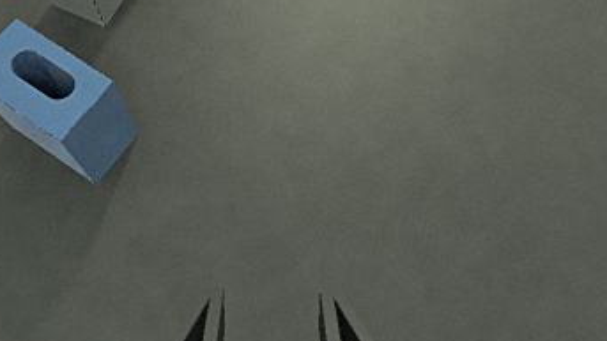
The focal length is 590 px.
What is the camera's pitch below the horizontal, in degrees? 69
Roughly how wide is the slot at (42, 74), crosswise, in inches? 0.6
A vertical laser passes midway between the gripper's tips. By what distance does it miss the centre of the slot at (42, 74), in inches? 6.9
